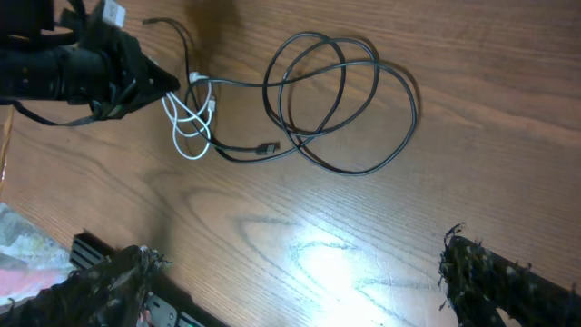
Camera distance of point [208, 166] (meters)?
0.471 m
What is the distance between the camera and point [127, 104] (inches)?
13.4 in
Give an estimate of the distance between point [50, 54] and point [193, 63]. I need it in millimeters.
230 mm
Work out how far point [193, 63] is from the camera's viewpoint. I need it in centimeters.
48.1 cm
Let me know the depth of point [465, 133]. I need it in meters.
0.321 m
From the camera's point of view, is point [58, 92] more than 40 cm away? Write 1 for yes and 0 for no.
0
